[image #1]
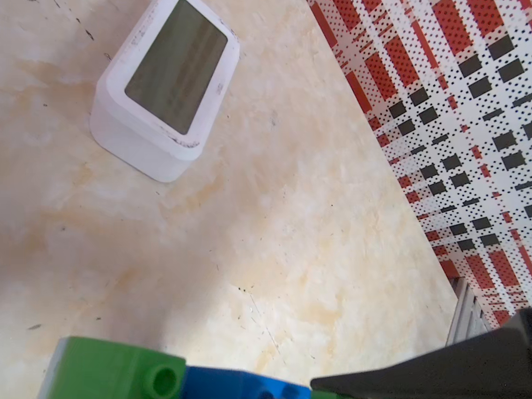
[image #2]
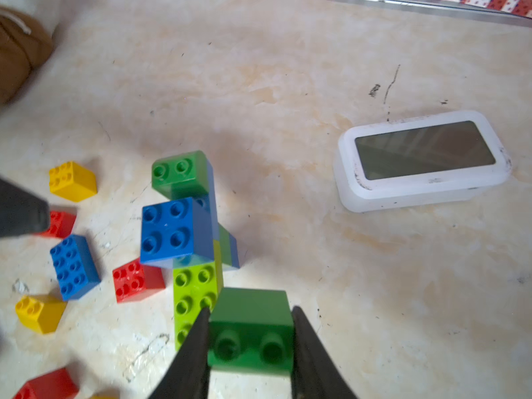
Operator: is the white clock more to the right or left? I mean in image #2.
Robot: right
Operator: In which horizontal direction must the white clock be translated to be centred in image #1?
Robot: right
